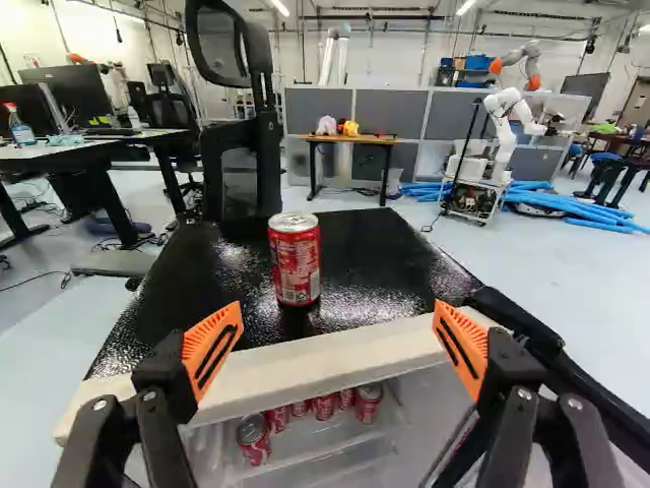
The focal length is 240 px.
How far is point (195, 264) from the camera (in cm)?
36.8
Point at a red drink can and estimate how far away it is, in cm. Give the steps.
Pixel: (254, 441)
Edge pixels: (239, 444), (268, 436)
Span in pixels = √((268 − 239)² + (444 − 436)²) = 30 px
Real span ≈ 5.1 cm
Depth = focal length × real span / span in pixels = 240 × 5.1 / 30 = 40.8 cm
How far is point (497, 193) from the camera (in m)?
2.312
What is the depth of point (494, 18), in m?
5.417
